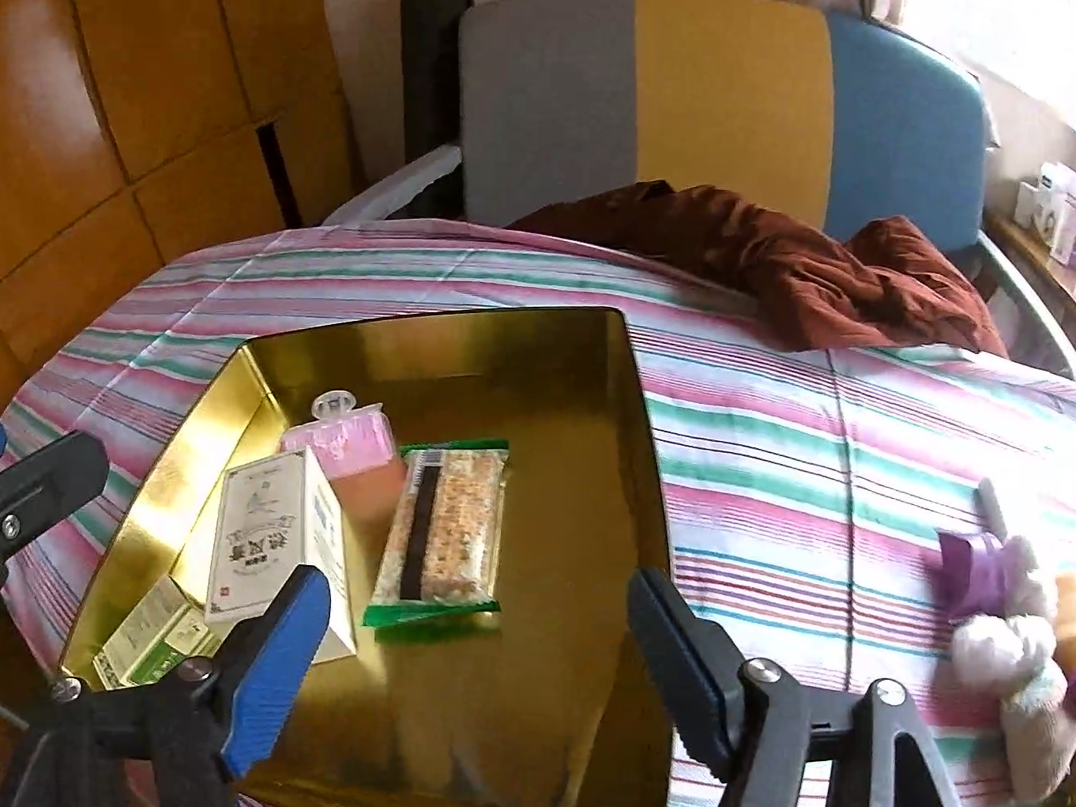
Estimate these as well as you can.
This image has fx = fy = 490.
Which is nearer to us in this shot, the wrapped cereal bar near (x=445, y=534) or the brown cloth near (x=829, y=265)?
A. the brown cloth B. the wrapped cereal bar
B
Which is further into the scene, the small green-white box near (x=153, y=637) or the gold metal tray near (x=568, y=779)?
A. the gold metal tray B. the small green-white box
B
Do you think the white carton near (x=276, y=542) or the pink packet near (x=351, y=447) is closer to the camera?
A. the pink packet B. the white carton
B
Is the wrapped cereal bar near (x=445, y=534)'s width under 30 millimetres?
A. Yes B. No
B
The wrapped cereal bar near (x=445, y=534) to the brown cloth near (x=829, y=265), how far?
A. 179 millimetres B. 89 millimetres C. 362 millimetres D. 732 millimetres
C
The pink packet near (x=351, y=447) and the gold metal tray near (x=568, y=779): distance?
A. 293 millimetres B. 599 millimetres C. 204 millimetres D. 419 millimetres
C
